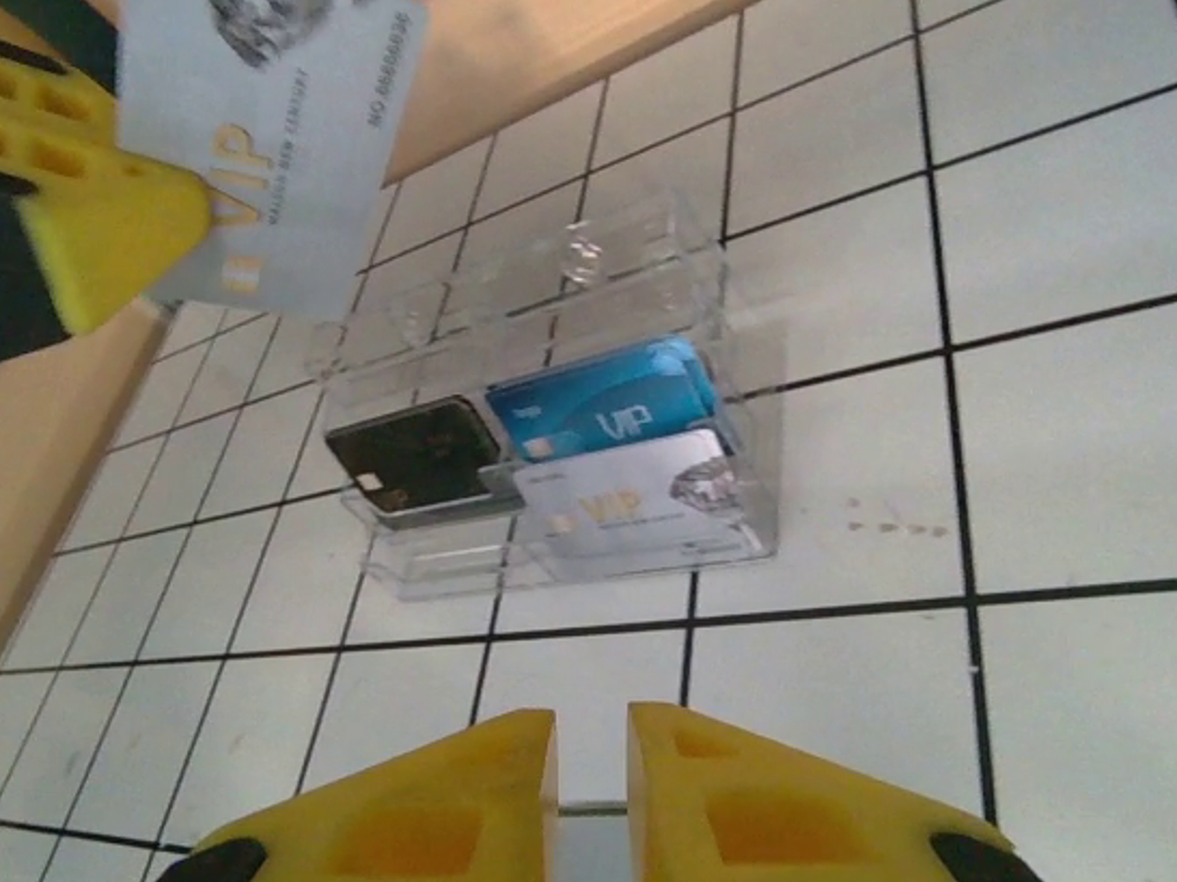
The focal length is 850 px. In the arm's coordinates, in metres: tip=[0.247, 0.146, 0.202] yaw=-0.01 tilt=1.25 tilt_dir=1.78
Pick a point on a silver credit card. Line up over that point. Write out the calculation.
Silver credit card: at (272, 106)
Where the gripper would land: below the picture
Offset right in the picture ≈ -0.047 m
Offset up in the picture ≈ 0.131 m
Picture right, in the arm's axes = (cos(yaw), sin(yaw)) = (cos(-0.01), sin(-0.01)) = (1.000, -0.010)
Picture up, in the arm's axes = (-sin(yaw), cos(yaw)) = (0.010, 1.000)
Move = offset right * picture right + offset up * picture up = -0.047 * (1.000, -0.010) + 0.131 * (0.010, 1.000) = (-0.046, 0.131) m
Target = tip + move = (0.247, 0.146) + (-0.046, 0.131) = (0.201, 0.277) m
Length of the move = sqrt((-0.046)^2 + 0.131^2) = 0.139 m
Lined up to begin with (within 0.02 m)? 0.139 >= 0.02, so no
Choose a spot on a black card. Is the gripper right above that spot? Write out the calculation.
Black card: at (410, 453)
Where the gripper would land: below the picture
Offset right in the picture ≈ -0.168 m
Offset up in the picture ≈ 0.205 m
Picture right, in the arm's axes = (cos(yaw), sin(yaw)) = (cos(-0.01), sin(-0.01)) = (1.000, -0.010)
Picture up, in the arm's axes = (-sin(yaw), cos(yaw)) = (0.010, 1.000)
Move = offset right * picture right + offset up * picture up = -0.168 * (1.000, -0.010) + 0.205 * (0.010, 1.000) = (-0.166, 0.207) m
Target = tip + move = (0.247, 0.146) + (-0.166, 0.207) = (0.081, 0.353) m
Length of the move = sqrt((-0.166)^2 + 0.207^2) = 0.265 m
Lined up (within 0.02 m)? 0.265 >= 0.02, so no
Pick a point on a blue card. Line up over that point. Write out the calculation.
Blue card: at (604, 404)
Where the gripper would land: below the picture
Offset right in the picture ≈ -0.070 m
Offset up in the picture ≈ 0.185 m
Picture right, in the arm's axes = (cos(yaw), sin(yaw)) = (cos(-0.01), sin(-0.01)) = (1.000, -0.010)
Picture up, in the arm's axes = (-sin(yaw), cos(yaw)) = (0.010, 1.000)
Move = offset right * picture right + offset up * picture up = -0.070 * (1.000, -0.010) + 0.185 * (0.010, 1.000) = (-0.068, 0.186) m
Target = tip + move = (0.247, 0.146) + (-0.068, 0.186) = (0.179, 0.332) m
Length of the move = sqrt((-0.068)^2 + 0.186^2) = 0.198 m
Lined up to begin with (within 0.02 m)? 0.198 >= 0.02, so no
